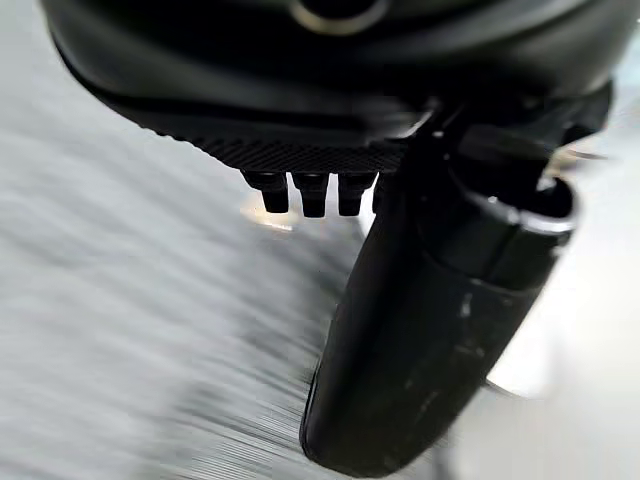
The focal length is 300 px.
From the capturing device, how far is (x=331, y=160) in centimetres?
6.0

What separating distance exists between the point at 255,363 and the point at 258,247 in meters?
0.326

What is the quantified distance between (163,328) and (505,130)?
2.322 feet

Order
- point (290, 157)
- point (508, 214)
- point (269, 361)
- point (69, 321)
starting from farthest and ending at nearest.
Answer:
point (269, 361), point (69, 321), point (290, 157), point (508, 214)

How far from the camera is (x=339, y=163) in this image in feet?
0.198

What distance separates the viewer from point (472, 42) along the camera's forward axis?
4.1 cm

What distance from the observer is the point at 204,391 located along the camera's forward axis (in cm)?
60.9

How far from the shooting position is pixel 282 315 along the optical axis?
826 millimetres

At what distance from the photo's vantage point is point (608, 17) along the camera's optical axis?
0.040 metres

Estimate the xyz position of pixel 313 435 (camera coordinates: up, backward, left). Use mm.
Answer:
(-44, -73, 5)

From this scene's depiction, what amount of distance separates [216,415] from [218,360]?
10.5 cm

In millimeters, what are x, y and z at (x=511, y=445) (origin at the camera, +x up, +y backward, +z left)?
(-517, -822, -468)

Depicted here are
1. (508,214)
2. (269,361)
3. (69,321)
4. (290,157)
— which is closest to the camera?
(508,214)

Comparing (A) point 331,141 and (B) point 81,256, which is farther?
(B) point 81,256

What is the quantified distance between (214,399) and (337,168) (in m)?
0.677

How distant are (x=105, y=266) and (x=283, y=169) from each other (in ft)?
2.312

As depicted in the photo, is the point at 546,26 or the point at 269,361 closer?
the point at 546,26

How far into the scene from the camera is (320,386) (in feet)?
0.238

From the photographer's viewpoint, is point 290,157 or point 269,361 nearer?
point 290,157

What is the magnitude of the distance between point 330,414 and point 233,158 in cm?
6.0

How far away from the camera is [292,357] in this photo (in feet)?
2.560

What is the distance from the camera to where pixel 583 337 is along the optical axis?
0.839 metres

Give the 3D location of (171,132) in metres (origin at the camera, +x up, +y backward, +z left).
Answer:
(0.021, -0.054, 0.029)
